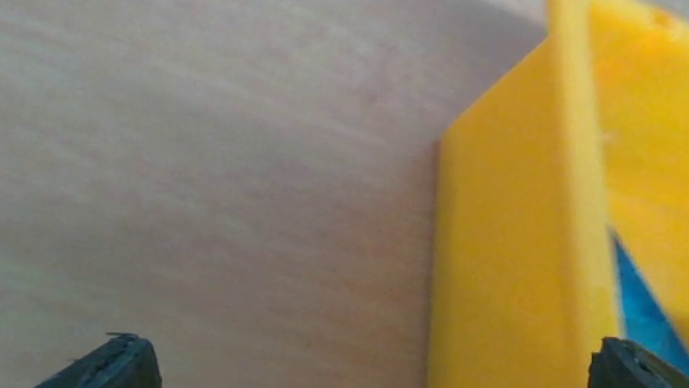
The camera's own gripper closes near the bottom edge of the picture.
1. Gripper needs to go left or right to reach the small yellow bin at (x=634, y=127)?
Right.
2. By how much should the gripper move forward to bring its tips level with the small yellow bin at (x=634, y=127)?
11.4 cm.
